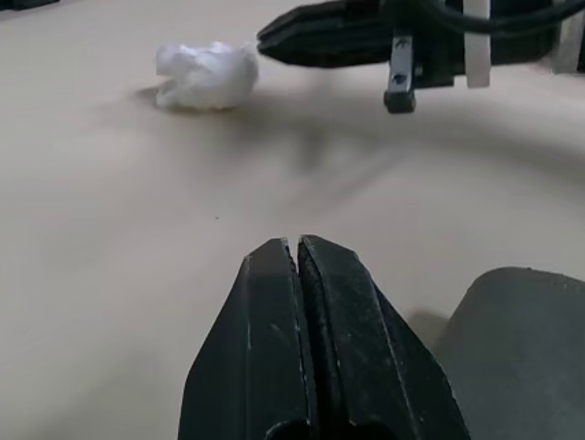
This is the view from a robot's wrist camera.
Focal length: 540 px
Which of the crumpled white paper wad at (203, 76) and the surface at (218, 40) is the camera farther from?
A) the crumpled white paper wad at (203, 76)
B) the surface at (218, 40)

B

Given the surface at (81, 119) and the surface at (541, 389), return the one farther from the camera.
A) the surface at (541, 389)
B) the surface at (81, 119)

B

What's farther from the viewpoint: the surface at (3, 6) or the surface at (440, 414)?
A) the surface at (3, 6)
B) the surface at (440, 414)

A

